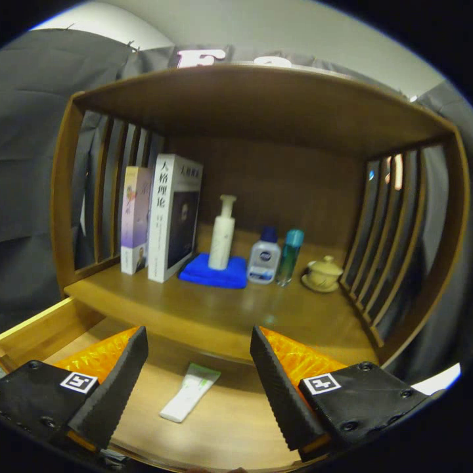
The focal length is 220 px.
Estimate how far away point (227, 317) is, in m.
0.314
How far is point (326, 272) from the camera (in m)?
0.397
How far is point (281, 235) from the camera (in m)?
0.515
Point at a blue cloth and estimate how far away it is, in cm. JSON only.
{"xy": [222, 278], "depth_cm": 41.5}
